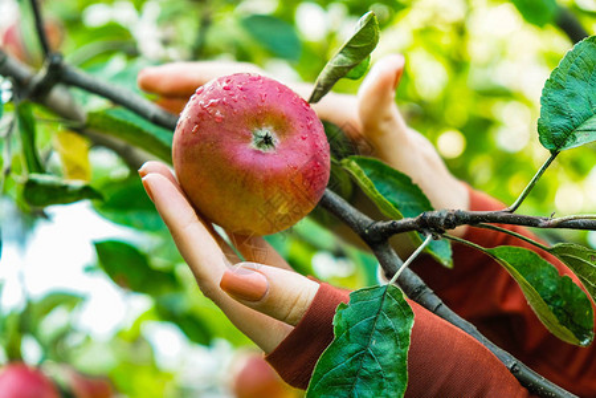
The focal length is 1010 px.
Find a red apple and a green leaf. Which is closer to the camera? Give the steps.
Red apple: pixel (250, 154), depth ~ 48.1 cm
Green leaf: pixel (395, 197), depth ~ 53.6 cm
Comparison: 48.1 < 53.6
Answer: red apple
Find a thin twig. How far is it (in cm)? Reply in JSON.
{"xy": [513, 234], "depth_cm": 46.1}
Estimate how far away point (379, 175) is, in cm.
54.0
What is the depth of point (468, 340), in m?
0.475
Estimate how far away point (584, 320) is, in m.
0.487
